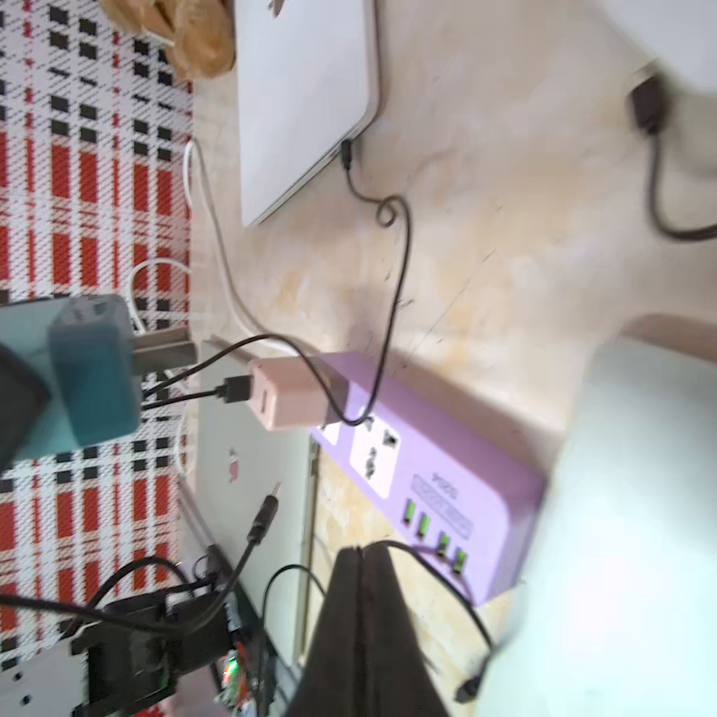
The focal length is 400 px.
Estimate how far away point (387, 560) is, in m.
0.092
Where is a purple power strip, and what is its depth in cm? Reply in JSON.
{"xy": [453, 491], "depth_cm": 16.6}
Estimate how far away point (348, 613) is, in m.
0.076
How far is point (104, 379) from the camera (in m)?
0.086
